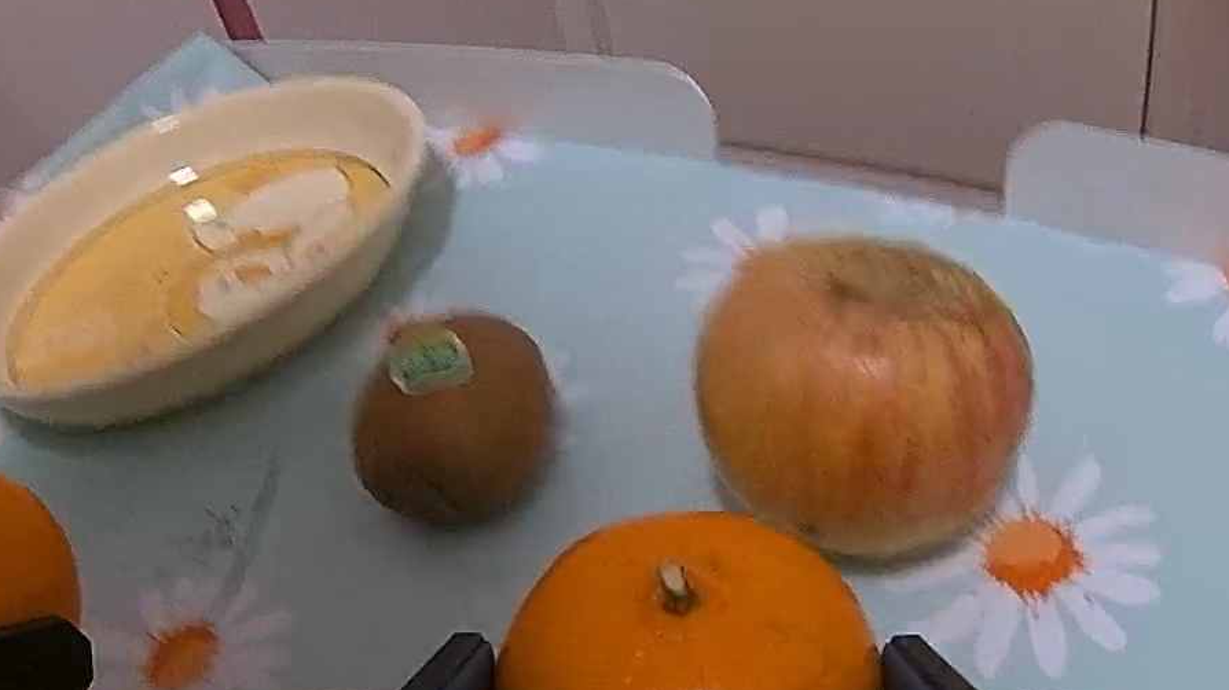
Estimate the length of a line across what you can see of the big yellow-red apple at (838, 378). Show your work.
Real size ≈ 7.4 cm
Endpoints: (707, 308), (1013, 472)
Size in the image = √((1013 − 707)² + (472 − 308)²) = 347 px
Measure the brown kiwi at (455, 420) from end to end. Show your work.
Real size ≈ 5.6 cm
Endpoints: (455, 311), (455, 528)
Size in the image = 528 − 311 = 217 px
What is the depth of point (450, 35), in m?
1.267
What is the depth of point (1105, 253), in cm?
29.9
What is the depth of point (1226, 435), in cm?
24.3
